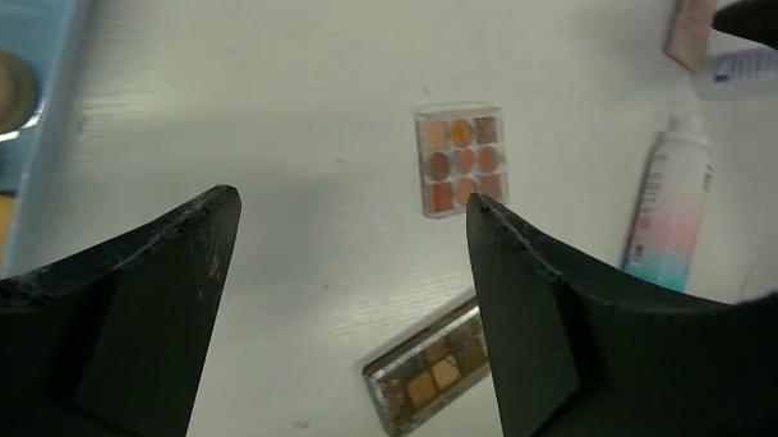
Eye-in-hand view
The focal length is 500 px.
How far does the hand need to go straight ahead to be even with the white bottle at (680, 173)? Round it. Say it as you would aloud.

Sixteen centimetres.

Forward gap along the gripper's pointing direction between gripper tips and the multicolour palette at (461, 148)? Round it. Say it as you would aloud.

Fourteen centimetres.

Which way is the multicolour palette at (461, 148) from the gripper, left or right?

Right.

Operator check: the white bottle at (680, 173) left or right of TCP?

Right.

